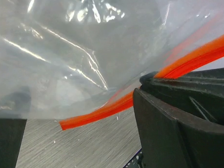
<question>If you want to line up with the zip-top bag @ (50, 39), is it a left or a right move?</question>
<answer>Left, as far as I can tell.</answer>
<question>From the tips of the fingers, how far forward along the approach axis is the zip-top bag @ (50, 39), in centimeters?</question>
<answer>Roughly 17.5 cm.</answer>
